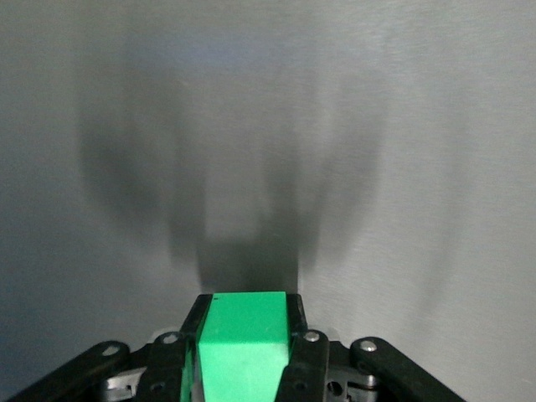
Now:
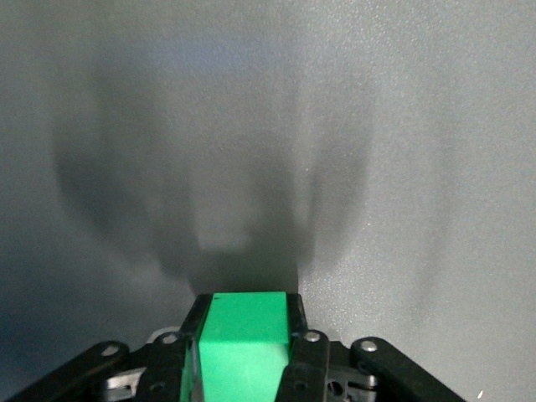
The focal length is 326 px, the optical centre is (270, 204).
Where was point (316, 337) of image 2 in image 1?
on the gripper
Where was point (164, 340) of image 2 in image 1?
on the gripper
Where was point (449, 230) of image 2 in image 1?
[405, 297]
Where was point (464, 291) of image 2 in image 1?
[419, 352]
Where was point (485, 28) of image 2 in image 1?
[437, 124]
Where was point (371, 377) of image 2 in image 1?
on the gripper
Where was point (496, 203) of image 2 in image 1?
[449, 276]
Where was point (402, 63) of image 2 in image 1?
[363, 150]
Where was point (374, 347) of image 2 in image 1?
on the gripper
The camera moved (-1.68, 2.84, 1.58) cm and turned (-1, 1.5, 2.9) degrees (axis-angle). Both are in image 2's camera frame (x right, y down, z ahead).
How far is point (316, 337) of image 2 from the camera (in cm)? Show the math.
Match in image 1: it moves with the camera, so can't triangulate
Depth by eye ≈ 11.6 cm
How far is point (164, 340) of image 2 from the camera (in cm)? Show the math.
Match in image 1: it moves with the camera, so can't triangulate
Depth by eye ≈ 11.6 cm
